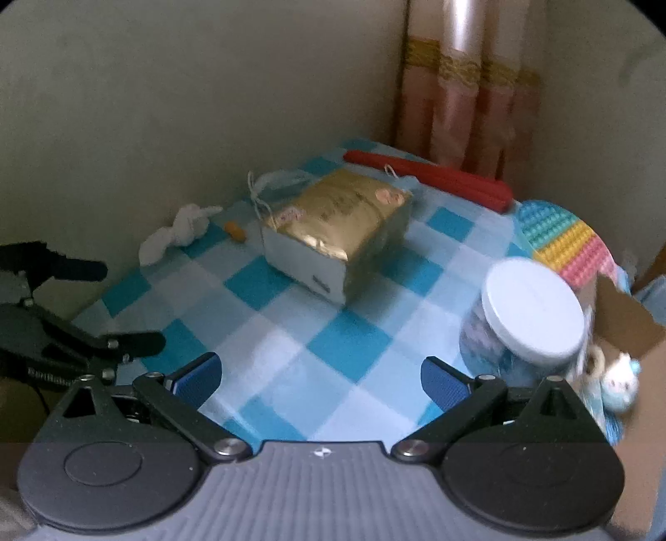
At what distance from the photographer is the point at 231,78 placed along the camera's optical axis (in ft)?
0.916

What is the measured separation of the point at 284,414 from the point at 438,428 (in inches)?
6.45

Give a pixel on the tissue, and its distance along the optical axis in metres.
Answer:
(177, 231), 0.307 metres

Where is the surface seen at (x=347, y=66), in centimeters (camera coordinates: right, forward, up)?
(3.6, 40.8, 35.3)

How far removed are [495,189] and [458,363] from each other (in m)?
0.294

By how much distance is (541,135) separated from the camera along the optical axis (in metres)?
0.757

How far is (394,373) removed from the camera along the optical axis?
0.233 metres

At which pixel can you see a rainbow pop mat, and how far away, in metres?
(566,239), 0.344 metres

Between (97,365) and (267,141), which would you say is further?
(267,141)

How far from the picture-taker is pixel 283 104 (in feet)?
1.194

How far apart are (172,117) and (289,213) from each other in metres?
0.164

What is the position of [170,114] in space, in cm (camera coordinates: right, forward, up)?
(-15.7, 25.1, 17.4)

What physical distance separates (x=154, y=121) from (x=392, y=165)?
0.334 meters

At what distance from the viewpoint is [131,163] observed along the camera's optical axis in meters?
0.246

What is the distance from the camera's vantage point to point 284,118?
380mm

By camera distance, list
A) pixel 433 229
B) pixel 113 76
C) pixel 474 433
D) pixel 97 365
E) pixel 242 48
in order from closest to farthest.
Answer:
pixel 474 433 → pixel 97 365 → pixel 113 76 → pixel 242 48 → pixel 433 229

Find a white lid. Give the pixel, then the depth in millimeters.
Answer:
(529,316), 186 millimeters

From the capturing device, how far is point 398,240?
32.6 centimetres

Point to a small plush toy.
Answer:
[622,381]

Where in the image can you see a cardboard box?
(624,329)

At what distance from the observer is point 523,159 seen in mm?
786

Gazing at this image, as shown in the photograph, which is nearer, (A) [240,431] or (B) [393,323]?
(A) [240,431]
